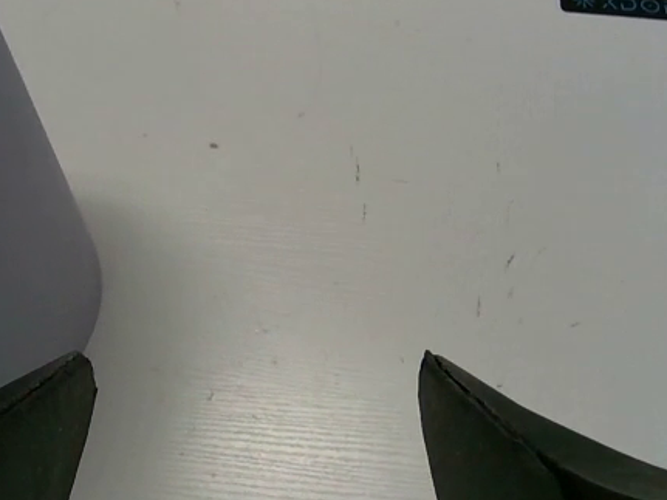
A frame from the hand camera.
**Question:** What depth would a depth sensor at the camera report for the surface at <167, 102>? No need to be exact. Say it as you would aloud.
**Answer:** forty-nine centimetres

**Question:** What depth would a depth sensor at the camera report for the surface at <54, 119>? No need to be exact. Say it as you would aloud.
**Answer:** forty-seven centimetres

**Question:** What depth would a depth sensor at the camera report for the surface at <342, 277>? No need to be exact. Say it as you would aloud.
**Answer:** forty-two centimetres

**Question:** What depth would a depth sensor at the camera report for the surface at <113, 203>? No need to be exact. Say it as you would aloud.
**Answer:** forty-four centimetres

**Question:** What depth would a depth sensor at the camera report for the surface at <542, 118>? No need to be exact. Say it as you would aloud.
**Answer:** fifty centimetres

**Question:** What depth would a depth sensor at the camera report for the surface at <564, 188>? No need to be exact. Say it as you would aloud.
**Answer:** forty-six centimetres

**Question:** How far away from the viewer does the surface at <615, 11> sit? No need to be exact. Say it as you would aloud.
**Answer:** fifty-six centimetres

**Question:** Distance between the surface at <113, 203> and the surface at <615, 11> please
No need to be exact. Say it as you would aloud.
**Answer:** forty-five centimetres

